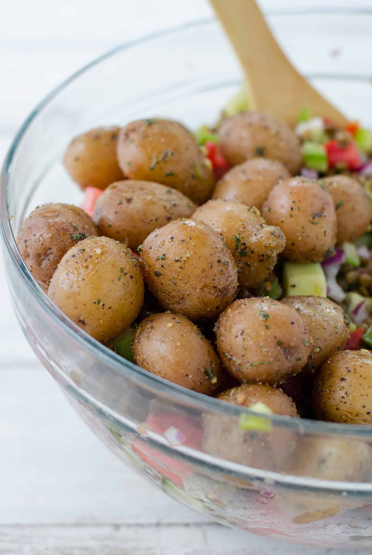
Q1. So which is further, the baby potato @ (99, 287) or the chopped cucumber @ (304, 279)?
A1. chopped cucumber

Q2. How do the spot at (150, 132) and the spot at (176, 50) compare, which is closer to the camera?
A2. spot at (150, 132)

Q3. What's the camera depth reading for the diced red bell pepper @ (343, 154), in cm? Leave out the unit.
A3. 41.9

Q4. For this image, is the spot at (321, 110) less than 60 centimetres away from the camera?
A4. Yes.

